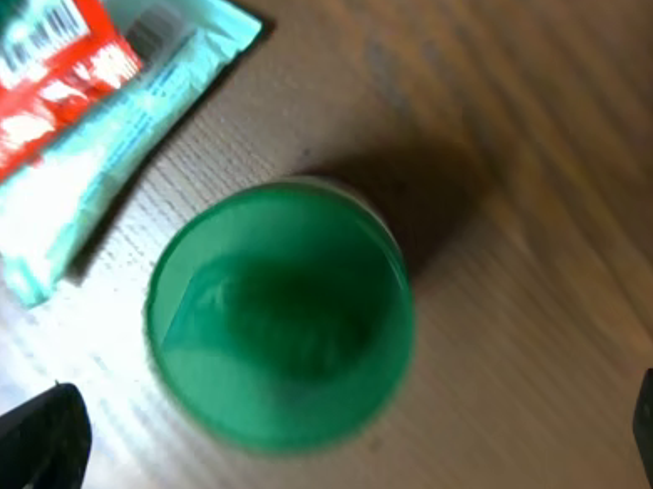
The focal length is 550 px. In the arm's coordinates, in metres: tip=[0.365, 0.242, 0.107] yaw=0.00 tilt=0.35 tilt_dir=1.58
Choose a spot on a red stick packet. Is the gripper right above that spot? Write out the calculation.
Red stick packet: at (62, 67)
Going straight down, the gripper lands at: (350, 365)
Gap right in the image ≈ -0.088 m
Gap up in the image ≈ 0.077 m
Image right, in the arm's axes = (cos(yaw), sin(yaw)) = (cos(0.00), sin(0.00)) = (1.000, 0.000)
Image up, in the arm's axes = (-sin(yaw), cos(yaw)) = (0.000, 1.000)
Move = gap right × image right + gap up × image up = -0.088 × (1.000, 0.000) + 0.077 × (0.000, 1.000) = (-0.088, 0.077) m
New position = tip + move = (0.365, 0.242) + (-0.088, 0.077) = (0.277, 0.319) m
Distance to move = √((-0.088)² + 0.077²) = 0.117 m
Lined up (within 0.02 m)? 0.117 ≥ 0.02, so no
